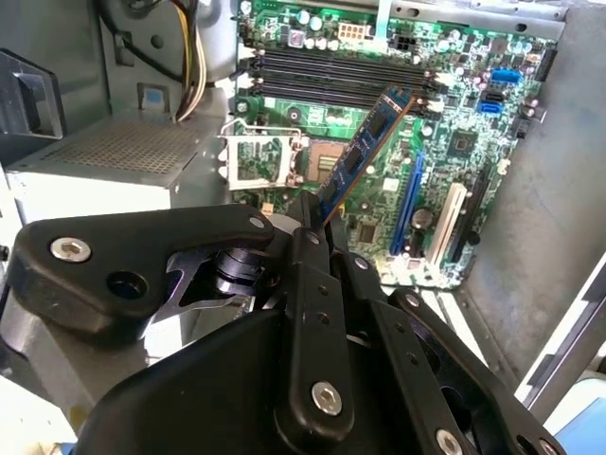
[INFO] the ram located at 365,153 distance to camera: 13.8cm
[INFO] pixel 451,30 distance to camera: 27.9cm
[INFO] pixel 439,64 distance to camera: 29.1cm
[INFO] pixel 84,45 distance to camera: 27.2cm
[INFO] pixel 285,47 distance to camera: 28.5cm
[INFO] pixel 503,159 distance to camera: 32.7cm
[INFO] sensor-to-pixel 515,385 distance: 29.5cm
